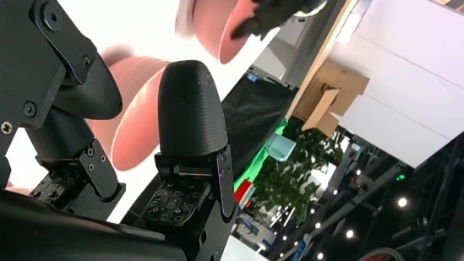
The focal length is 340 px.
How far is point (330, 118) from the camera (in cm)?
245.1
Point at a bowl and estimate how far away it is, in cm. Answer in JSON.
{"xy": [128, 138], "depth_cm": 37.9}
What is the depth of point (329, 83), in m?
2.168
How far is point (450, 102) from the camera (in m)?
2.094
